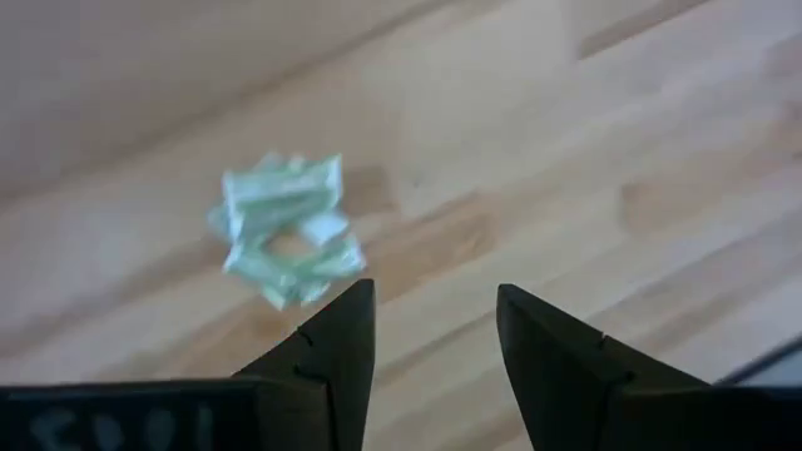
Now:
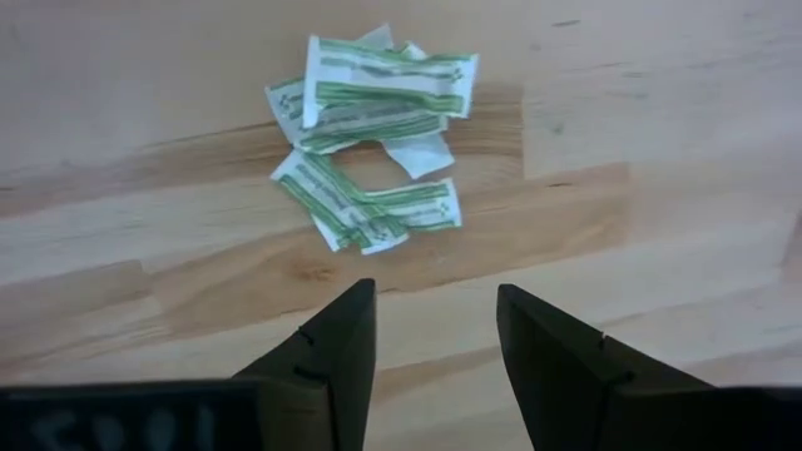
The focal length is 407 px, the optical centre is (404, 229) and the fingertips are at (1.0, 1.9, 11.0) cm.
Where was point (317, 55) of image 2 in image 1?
[231, 184]
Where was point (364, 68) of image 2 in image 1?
[266, 183]
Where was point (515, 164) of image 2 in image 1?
[391, 215]
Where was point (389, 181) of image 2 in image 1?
[306, 249]
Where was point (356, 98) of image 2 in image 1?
[266, 203]
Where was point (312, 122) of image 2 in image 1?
[239, 225]
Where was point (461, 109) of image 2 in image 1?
[337, 192]
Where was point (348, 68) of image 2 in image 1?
[256, 185]
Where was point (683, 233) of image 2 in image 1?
[538, 226]
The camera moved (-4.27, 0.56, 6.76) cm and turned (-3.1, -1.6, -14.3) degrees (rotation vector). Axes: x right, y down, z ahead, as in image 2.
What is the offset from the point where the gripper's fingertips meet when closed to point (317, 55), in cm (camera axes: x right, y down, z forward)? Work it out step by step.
Match in image 1: (231, 184)
Lens distortion: small
Corrected for the turn = (231, 184) rotated by (3.1, 1.6, 14.3) degrees = (262, 122)
Shift in y = 122 - 55 = 67 px
Pixels from centre = 122 - 229 = -107 px
Depth = (focal length * move down - pixels from centre * move ahead) / shift = (407 * 0.56 - (-107) * 6.76) / 67 = (227.92 - (-723.32)) / 67 = 951.24 / 67 = 14.2 cm
Right of the camera = (x - centre x) * depth / focal length = (317 - 404) * 14.2 / 407 = -3.0 cm
Down from the camera = (y - centre y) * depth / focal length = (55 - 229) * 14.2 / 407 = -6.1 cm
Offset = (right, down, depth) - fingertips = (-3.0, -6.1, 14.2) - (1.0, 1.9, 11.0) = (-4.0, -8.0, 3.2) cm
Between the fingers? no
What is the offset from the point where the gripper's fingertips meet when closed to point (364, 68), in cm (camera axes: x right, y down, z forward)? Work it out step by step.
Match in image 1: (266, 183)
Lens distortion: small
Corrected for the turn = (266, 183) rotated by (3.1, 1.6, 14.3) degrees = (295, 130)
Shift in x = 295 - 364 = -69 px
Pixels from centre = 295 - 404 = -109 px
Depth = (focal length * move right - pixels from centre * move ahead) / shift = (407 * (-4.27) - (-109) * 6.76) / (-69) = (-1737.89 - (-736.84)) / (-69) = -1001.05 / (-69) = 14.5 cm
Right of the camera = (x - centre x) * depth / focal length = (364 - 404) * 14.5 / 407 = -1.4 cm
Down from the camera = (y - centre y) * depth / focal length = (68 - 229) * 14.5 / 407 = -5.7 cm
Offset = (right, down, depth) - fingertips = (-1.4, -5.7, 14.5) - (1.0, 1.9, 11.0) = (-2.4, -7.6, 3.5) cm
Between the fingers? no
